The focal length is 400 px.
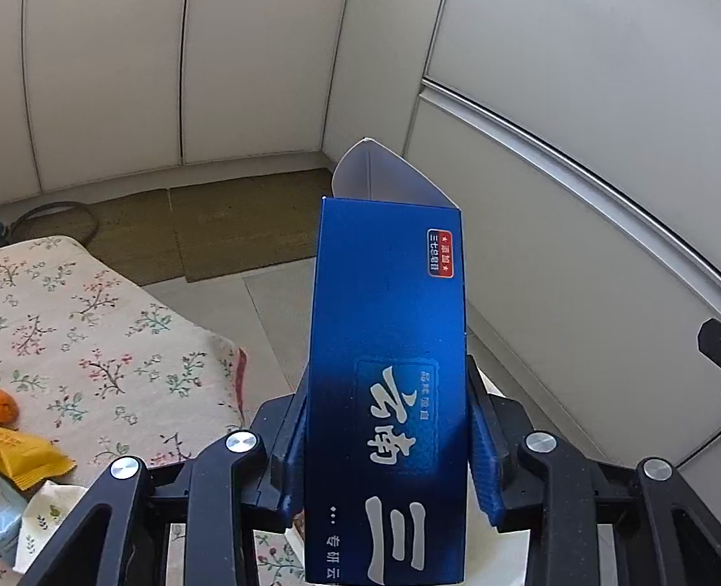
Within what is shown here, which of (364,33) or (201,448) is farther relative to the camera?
(364,33)

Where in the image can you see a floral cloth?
(39, 325)

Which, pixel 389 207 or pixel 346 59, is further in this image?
pixel 346 59

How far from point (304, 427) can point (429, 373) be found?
0.033 m

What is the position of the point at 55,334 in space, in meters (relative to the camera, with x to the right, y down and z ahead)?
(-0.302, 0.046, 0.307)

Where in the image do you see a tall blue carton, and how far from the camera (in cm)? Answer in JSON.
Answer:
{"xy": [387, 384], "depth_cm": 9.4}

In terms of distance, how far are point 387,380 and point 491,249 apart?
22.32 inches

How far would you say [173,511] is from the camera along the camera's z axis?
0.222 feet

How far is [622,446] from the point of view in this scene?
1.481ft

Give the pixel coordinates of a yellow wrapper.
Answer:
[6, 448]

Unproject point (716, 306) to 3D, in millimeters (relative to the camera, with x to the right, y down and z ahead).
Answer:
(386, 22, 305)

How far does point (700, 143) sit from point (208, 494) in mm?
484

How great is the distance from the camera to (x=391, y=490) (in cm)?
8.6

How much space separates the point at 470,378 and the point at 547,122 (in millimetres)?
487

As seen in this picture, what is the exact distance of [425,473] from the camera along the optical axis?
0.290 feet

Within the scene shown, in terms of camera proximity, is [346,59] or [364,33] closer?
[364,33]

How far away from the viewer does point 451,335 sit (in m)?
0.098

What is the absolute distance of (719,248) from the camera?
29.3 cm

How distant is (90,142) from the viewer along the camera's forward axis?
74.9cm

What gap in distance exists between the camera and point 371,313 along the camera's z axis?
3.86 inches
